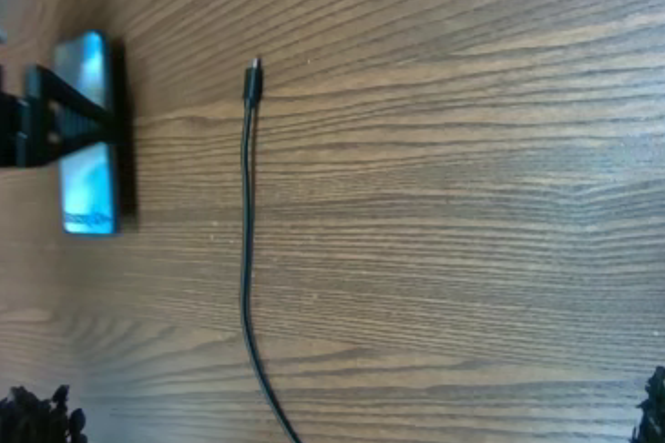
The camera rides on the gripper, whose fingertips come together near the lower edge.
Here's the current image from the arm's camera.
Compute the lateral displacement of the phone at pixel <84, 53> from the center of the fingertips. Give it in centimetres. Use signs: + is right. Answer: -20.8
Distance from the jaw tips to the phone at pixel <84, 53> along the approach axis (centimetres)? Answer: 38.7
